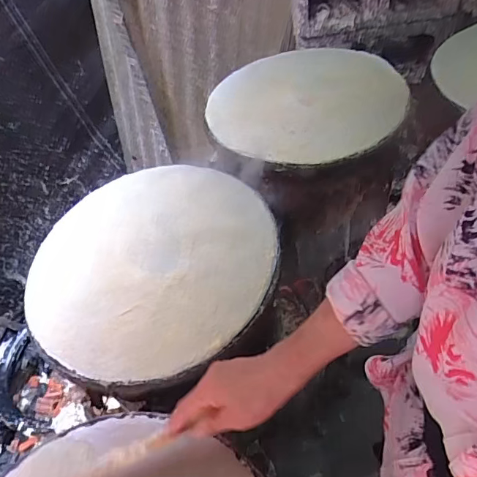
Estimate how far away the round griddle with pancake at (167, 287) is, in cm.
68.0
